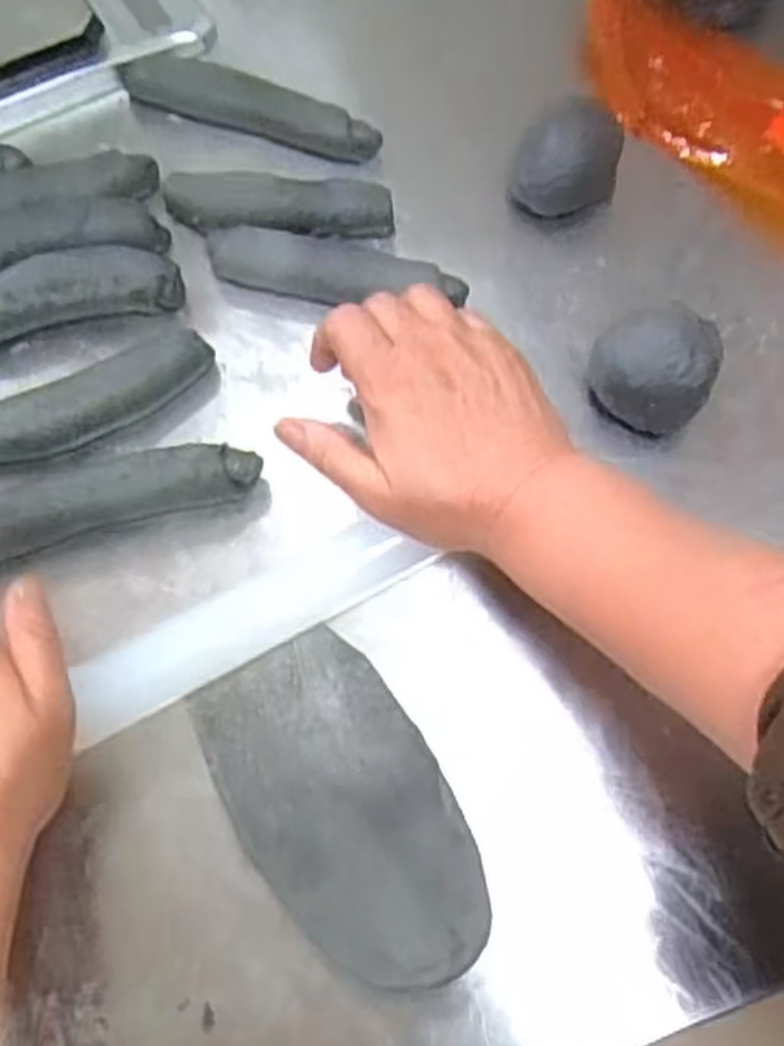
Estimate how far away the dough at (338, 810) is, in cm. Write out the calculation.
Edges: (262, 657), (441, 987)
Physical span ~ 15.2 cm
Span in pixels = sqrt((441 - 262)**2 + (987 - 657)**2) = 375 px
Focal length ~ 960 px
Distance = focal length * physical span / span in pixels = 960 * 15.2 / 375 = 38.9 cm
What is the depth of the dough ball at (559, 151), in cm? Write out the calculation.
Edges: (567, 97), (567, 218)
Physical span ~ 6.4 cm
Span in pixels = 218 - 97 = 121 px
Distance = focal length * physical span / span in pixels = 960 * 6.4 / 121 = 50.8 cm
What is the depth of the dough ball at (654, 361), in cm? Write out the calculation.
Edges: (586, 366), (721, 366)
Physical span ~ 6.4 cm
Span in pixels = 721 - 586 = 135 px
Distance = focal length * physical span / span in pixels = 960 * 6.4 / 135 = 45.5 cm
